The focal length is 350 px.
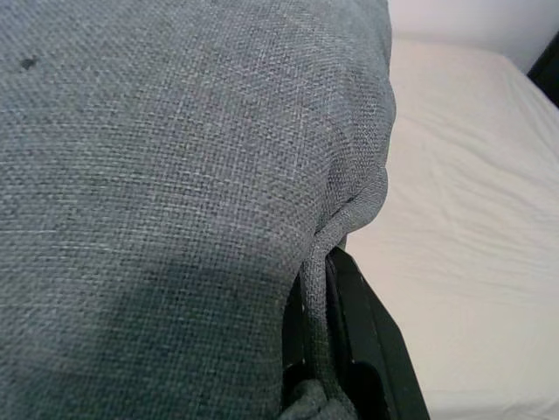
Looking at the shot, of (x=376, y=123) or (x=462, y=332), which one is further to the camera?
(x=462, y=332)

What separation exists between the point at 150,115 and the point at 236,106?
0.63 inches

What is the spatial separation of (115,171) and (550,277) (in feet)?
2.04

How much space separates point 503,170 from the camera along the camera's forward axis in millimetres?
658

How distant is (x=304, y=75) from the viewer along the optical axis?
77 mm

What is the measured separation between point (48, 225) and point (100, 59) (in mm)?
34

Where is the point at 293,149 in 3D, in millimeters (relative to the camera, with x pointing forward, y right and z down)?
(70, 3, -11)

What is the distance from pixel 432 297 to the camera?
0.46 metres

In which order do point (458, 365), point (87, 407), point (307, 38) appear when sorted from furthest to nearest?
1. point (458, 365)
2. point (307, 38)
3. point (87, 407)

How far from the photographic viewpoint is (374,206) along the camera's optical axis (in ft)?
0.39

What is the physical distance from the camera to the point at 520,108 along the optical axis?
2.652 feet

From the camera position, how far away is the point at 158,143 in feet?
0.21

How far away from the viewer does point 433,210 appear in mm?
565

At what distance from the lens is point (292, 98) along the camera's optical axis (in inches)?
2.90

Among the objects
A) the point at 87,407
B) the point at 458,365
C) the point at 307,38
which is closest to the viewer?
the point at 87,407

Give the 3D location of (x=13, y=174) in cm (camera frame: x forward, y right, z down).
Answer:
(6.2, -4.7, -0.5)

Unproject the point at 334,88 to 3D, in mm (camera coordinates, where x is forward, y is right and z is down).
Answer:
(81, 13, -27)

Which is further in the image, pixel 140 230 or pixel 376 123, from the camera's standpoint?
pixel 376 123

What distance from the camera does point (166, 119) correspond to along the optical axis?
65 millimetres

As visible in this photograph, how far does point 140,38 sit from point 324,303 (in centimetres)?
6.8

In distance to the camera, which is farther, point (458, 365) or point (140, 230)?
point (458, 365)

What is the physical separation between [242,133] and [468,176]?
66.5 cm
